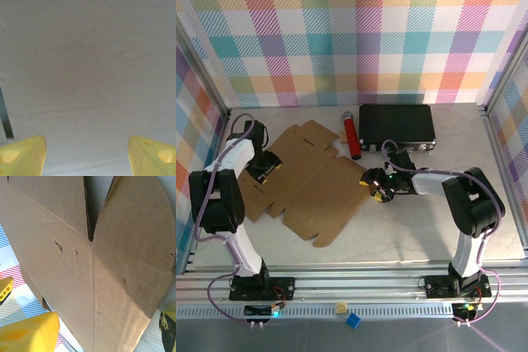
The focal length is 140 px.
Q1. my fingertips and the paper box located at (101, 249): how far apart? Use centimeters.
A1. 4.7 centimeters

